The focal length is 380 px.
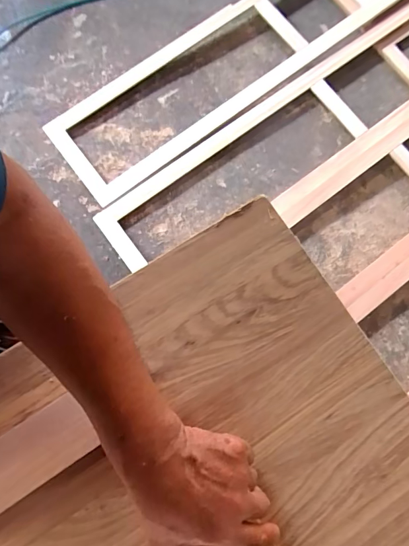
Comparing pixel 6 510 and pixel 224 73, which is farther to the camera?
pixel 224 73

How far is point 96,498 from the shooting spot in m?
0.408

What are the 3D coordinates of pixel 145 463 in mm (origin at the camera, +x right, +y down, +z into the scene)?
(-45, 151, 321)

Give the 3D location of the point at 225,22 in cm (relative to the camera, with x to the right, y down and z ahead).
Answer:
(8.4, -97.2, 143.9)

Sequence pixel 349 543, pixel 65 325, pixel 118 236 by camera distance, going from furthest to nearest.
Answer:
1. pixel 118 236
2. pixel 349 543
3. pixel 65 325

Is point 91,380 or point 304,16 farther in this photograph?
point 304,16

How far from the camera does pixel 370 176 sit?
133.1cm

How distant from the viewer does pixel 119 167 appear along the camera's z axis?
1406 millimetres

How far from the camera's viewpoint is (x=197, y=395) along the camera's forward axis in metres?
0.420

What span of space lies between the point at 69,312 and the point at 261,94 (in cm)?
133.5

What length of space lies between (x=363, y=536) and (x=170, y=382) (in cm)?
24.6

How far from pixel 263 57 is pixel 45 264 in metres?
1.457

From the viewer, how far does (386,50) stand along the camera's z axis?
1429 millimetres

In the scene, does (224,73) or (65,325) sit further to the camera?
(224,73)

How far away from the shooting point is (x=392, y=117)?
1.352m

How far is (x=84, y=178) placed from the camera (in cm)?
139.6

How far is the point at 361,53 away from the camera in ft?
4.682

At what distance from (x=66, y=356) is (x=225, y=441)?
0.516 feet

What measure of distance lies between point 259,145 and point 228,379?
3.808 ft

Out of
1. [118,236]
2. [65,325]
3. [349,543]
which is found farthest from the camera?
[118,236]

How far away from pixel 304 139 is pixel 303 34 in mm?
468

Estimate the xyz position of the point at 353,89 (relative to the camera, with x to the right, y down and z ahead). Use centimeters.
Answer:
(58.9, -72.7, 143.2)

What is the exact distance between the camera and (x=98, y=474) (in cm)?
41.3
